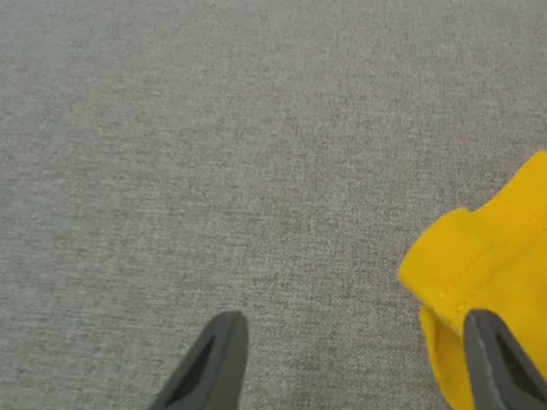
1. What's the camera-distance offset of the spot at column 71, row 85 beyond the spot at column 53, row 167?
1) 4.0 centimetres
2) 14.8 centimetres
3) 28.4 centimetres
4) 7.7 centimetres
1) 4.0 centimetres
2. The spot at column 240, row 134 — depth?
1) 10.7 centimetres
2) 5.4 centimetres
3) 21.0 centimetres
3) 21.0 centimetres
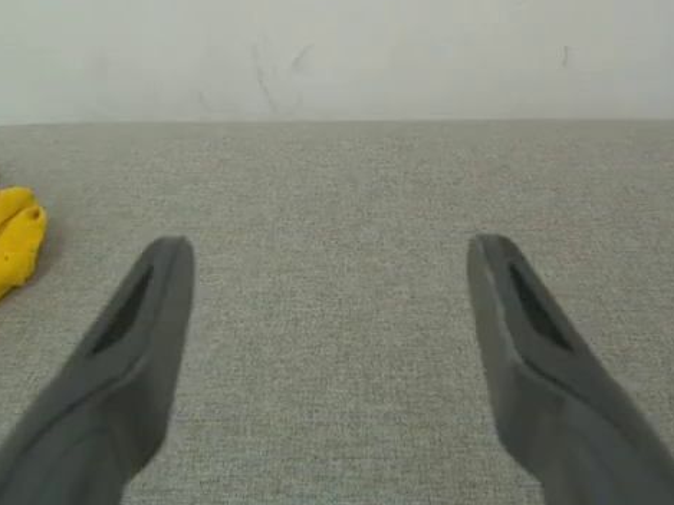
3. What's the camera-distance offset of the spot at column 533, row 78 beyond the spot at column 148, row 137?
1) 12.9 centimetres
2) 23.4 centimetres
1) 12.9 centimetres
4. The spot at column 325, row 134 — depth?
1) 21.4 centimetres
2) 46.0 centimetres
2) 46.0 centimetres
